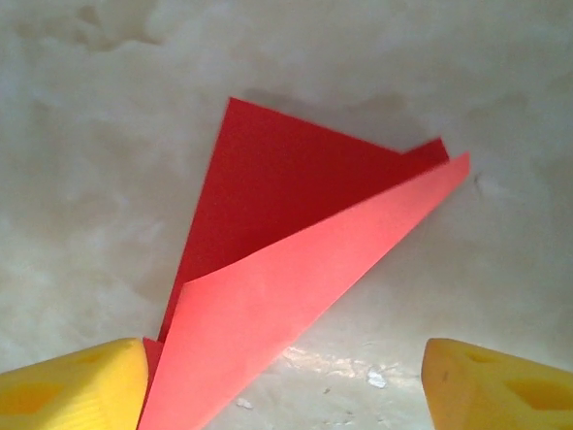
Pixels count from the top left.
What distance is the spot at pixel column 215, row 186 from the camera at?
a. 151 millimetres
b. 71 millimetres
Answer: a
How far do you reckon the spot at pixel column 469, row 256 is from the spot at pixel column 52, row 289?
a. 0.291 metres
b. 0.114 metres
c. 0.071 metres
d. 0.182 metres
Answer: d
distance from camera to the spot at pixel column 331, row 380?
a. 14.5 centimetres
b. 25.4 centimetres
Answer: a
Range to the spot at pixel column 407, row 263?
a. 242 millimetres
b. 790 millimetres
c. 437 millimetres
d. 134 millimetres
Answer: d
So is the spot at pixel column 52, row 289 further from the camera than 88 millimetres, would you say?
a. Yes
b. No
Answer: a
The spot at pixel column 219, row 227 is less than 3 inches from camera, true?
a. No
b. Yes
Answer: a
